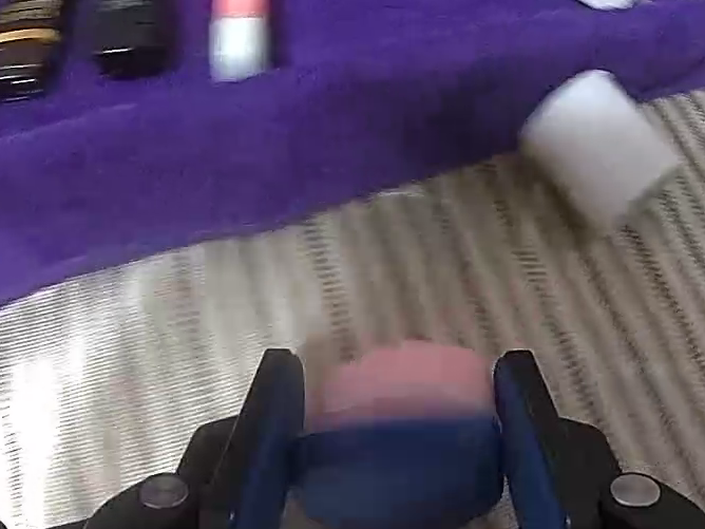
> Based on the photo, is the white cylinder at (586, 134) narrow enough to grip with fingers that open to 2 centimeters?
no
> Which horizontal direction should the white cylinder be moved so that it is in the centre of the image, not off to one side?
left
